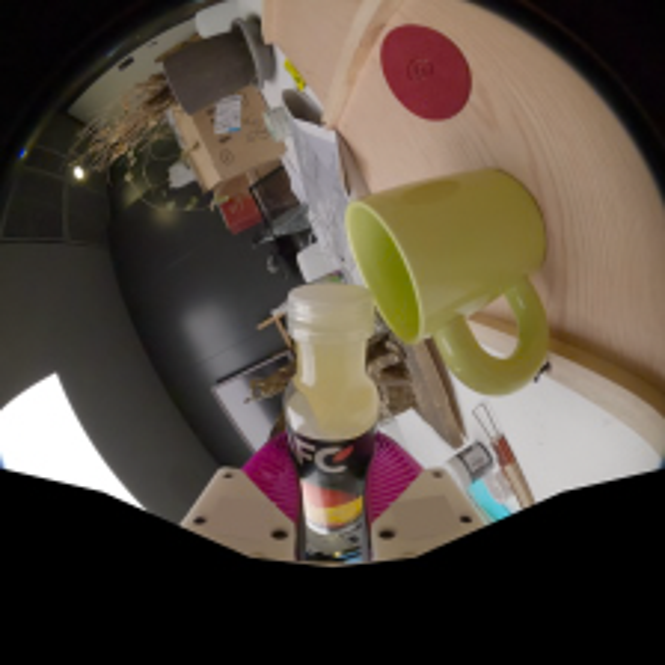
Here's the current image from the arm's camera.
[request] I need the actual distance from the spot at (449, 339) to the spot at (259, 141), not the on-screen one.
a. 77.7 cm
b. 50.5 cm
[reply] a.
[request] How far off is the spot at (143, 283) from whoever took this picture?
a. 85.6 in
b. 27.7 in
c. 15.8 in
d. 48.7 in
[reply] a.
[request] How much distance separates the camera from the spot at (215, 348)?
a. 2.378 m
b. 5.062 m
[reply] a.
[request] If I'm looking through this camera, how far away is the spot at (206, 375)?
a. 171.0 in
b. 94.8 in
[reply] b.
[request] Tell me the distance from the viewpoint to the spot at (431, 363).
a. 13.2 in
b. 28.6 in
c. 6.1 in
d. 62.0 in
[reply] a.
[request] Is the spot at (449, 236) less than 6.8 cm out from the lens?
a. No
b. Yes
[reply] a.
